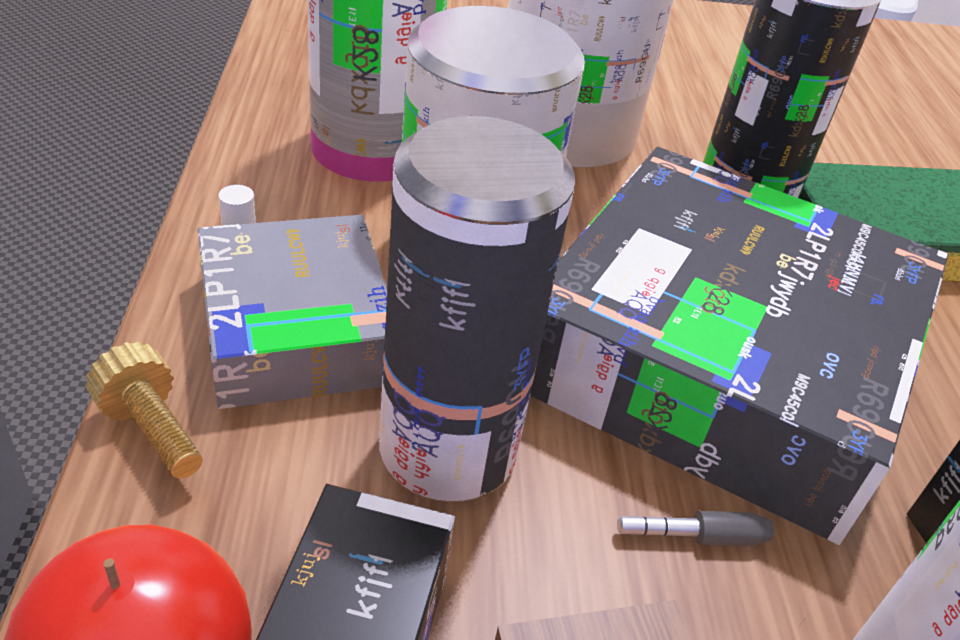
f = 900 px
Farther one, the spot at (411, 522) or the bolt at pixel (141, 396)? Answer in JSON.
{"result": "bolt at pixel (141, 396)"}
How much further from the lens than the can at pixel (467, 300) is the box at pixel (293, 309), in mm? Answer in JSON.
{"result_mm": 95}
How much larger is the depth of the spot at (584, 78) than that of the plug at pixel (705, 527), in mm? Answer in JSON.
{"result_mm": 154}
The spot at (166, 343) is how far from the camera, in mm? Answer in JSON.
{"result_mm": 376}
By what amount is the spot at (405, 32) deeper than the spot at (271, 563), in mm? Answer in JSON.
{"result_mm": 123}
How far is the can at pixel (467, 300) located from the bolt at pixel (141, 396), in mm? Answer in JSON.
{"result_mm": 141}
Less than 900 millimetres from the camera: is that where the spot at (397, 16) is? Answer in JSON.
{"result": true}
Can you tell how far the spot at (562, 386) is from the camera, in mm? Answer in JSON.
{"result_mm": 363}
